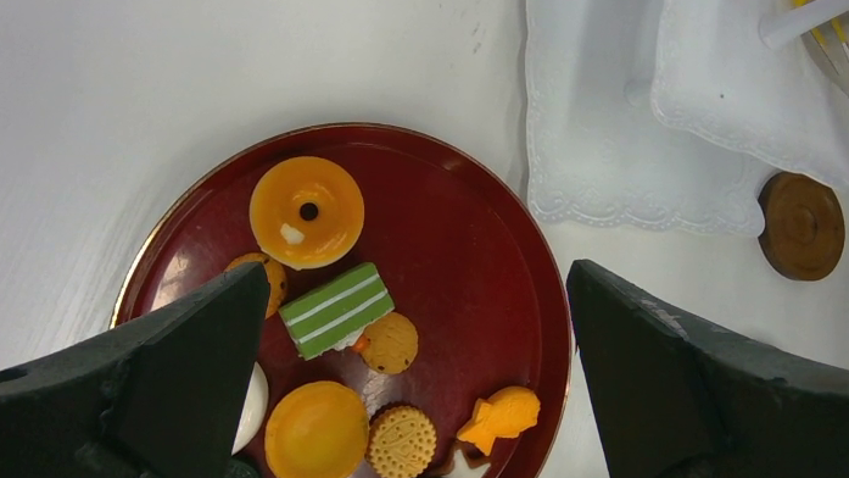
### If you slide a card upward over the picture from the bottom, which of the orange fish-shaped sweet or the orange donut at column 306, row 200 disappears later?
the orange donut

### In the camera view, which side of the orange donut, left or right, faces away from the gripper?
left

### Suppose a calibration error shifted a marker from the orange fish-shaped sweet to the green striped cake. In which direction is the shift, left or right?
left

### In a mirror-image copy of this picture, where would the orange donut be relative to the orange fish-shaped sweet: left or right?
right

